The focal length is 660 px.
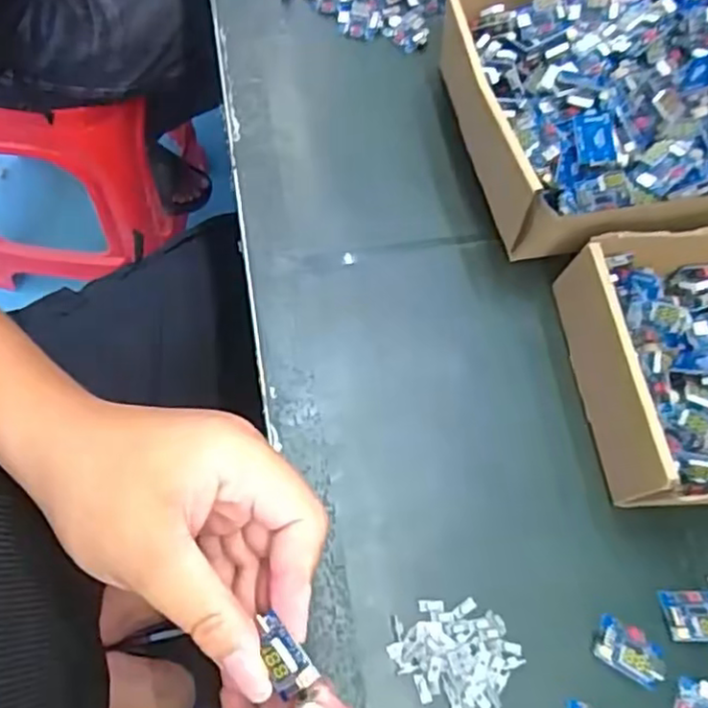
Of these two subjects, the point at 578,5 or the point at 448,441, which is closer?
the point at 448,441

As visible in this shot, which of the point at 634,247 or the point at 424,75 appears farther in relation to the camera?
the point at 424,75

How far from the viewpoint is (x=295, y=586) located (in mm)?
261

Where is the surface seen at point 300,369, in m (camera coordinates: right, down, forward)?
(-0.035, 0.007, 0.397)

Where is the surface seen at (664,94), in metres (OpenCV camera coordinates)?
(0.170, -0.150, 0.400)

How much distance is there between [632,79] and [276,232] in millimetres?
227

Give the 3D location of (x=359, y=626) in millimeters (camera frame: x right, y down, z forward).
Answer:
(-2, 133, 355)

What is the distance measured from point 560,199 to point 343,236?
0.128 m

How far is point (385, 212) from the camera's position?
0.443 meters

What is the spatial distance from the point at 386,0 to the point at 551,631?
17.18 inches

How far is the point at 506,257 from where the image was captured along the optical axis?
1.464 feet

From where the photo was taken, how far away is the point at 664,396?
39.7cm

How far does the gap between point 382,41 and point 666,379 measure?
1.002 feet

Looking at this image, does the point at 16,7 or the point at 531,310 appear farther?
the point at 16,7

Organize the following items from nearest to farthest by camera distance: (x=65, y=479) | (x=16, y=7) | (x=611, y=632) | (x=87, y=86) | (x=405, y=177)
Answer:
(x=65, y=479) < (x=611, y=632) < (x=405, y=177) < (x=16, y=7) < (x=87, y=86)

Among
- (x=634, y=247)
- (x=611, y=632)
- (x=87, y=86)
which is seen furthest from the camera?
(x=87, y=86)

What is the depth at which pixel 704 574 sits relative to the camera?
0.396m

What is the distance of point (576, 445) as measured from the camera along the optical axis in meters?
0.411

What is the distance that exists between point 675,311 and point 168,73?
65.0 centimetres

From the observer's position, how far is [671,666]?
37.4 centimetres

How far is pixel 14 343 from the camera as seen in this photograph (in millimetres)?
293

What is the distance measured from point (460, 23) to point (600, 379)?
0.242 metres

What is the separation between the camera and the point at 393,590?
0.363 metres
